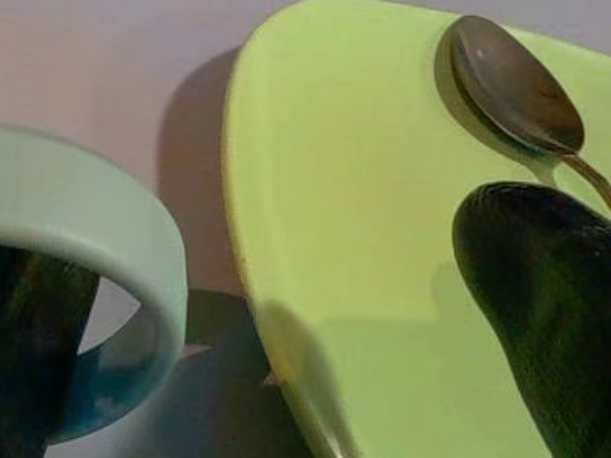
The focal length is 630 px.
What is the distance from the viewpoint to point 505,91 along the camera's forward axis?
0.204 meters

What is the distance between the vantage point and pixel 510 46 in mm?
219

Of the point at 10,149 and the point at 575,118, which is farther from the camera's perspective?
the point at 575,118

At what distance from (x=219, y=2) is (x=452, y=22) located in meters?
0.081

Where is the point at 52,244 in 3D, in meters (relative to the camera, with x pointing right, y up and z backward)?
(-0.025, -0.002, -0.061)

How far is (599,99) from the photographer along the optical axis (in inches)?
8.98

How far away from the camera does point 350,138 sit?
0.551 ft

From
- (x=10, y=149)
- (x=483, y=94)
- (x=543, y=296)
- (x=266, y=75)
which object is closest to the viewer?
(x=10, y=149)

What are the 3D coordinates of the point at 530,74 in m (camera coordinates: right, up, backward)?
(0.075, 0.052, -0.214)

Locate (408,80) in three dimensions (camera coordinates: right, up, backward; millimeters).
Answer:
(31, 45, -193)

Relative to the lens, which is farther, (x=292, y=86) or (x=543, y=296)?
(x=292, y=86)

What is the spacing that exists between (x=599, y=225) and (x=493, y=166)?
105mm

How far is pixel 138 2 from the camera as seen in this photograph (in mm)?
197

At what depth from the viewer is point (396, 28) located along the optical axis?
0.201 meters

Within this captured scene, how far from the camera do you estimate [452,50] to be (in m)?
0.209

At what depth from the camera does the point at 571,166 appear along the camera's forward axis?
20.5cm

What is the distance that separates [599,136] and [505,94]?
0.039 metres

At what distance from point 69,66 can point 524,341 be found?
0.451 feet

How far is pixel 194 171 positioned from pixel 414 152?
6.2 cm

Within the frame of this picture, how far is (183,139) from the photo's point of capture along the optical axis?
163mm

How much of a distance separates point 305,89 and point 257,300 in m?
0.070

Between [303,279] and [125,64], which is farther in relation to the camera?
[125,64]

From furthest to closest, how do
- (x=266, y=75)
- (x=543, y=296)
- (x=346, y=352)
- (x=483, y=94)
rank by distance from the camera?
(x=483, y=94) → (x=266, y=75) → (x=346, y=352) → (x=543, y=296)
